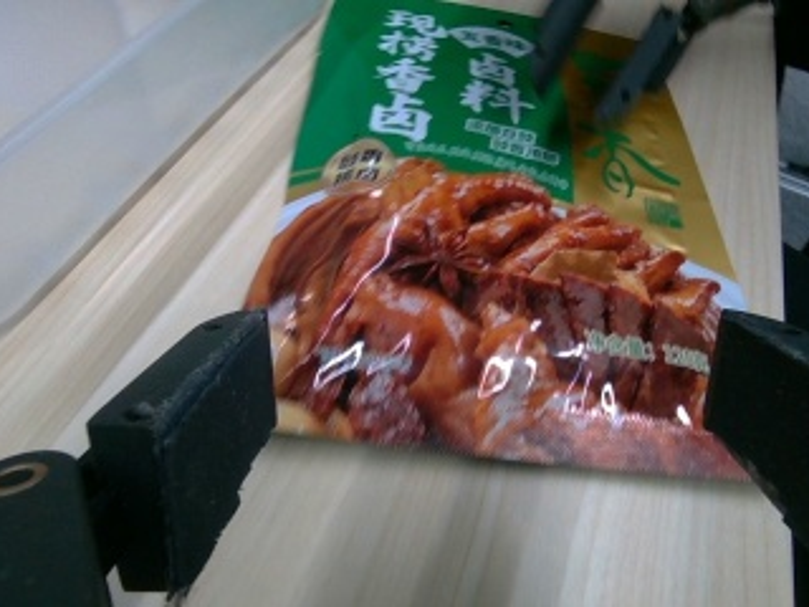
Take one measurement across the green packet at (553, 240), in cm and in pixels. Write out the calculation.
Physical size ≈ 15.7 cm
Edge pixels: (285, 208), (729, 261)
Size in the image = √((729 − 285)² + (261 − 208)²) = 447 px
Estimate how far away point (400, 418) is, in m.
0.14
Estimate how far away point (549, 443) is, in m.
0.15
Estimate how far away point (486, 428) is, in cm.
14.8
